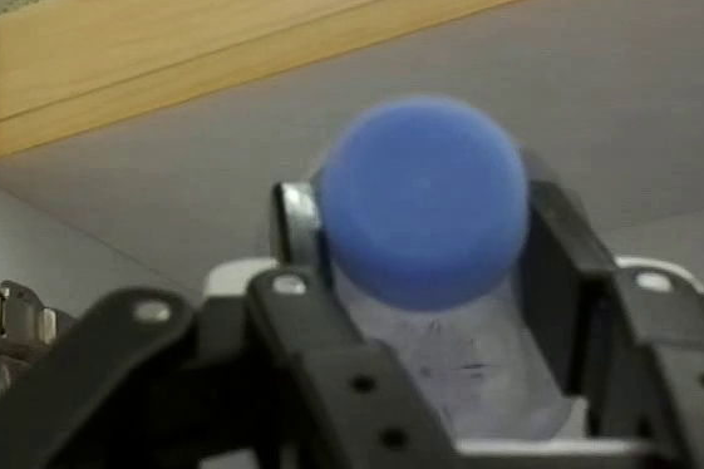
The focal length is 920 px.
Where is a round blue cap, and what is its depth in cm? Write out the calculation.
Pixel: (426, 178)
Opposite edges: (404, 99), (446, 307)
Size in pixels = √((446 - 404)² + (307 - 99)²) = 212 px
True size ≈ 3.6 cm
Distance from the camera = focal length × true size / size in pixels = 920 × 3.6 / 212 = 15.6 cm
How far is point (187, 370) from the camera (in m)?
0.12
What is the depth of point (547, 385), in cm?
16.3
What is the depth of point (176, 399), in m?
0.12
